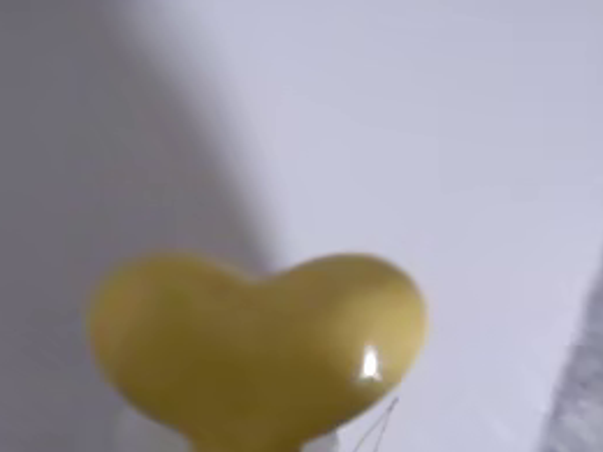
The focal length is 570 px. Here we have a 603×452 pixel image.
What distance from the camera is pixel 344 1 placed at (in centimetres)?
11.6

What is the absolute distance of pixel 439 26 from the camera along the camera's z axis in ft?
0.399

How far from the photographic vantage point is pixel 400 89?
124 millimetres

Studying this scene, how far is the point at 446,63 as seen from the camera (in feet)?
0.408

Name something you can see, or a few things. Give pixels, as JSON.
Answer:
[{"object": "white card", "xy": [446, 130]}]
